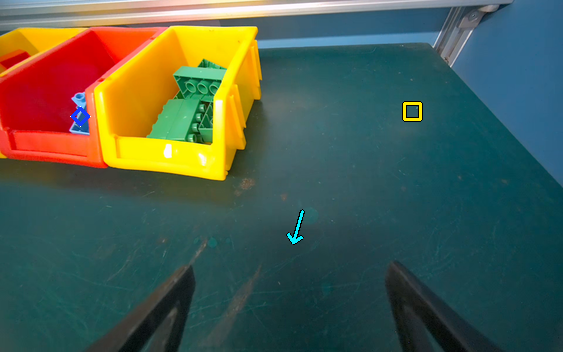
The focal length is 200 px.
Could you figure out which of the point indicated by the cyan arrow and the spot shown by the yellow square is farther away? The spot shown by the yellow square
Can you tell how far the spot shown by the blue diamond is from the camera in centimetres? Roughly 20.2 cm
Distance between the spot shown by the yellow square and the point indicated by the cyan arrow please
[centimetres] Roughly 22.5 cm
